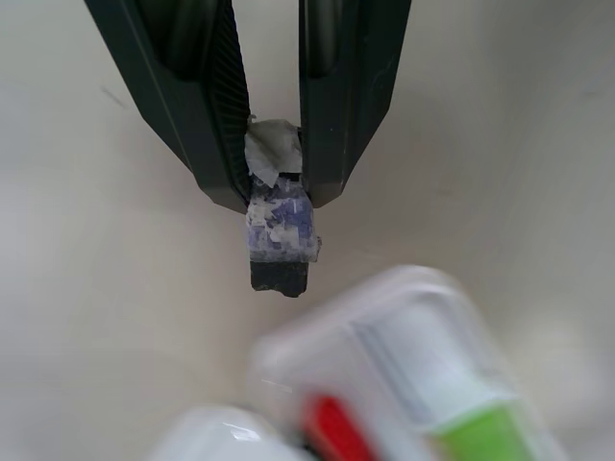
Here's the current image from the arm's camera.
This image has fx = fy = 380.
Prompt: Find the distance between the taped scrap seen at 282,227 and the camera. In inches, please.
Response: 3.3

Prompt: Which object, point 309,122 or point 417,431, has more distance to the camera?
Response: point 417,431

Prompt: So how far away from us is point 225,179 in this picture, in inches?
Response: 2.9

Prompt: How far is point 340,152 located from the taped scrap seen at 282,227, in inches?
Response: 0.9

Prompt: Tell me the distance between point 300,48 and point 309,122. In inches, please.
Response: 0.5

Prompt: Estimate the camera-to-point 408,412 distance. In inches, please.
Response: 6.2

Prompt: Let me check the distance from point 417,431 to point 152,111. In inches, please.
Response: 6.1

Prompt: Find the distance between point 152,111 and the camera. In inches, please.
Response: 2.5

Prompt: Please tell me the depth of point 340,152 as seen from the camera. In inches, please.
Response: 2.7

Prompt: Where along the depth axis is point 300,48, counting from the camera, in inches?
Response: 2.4

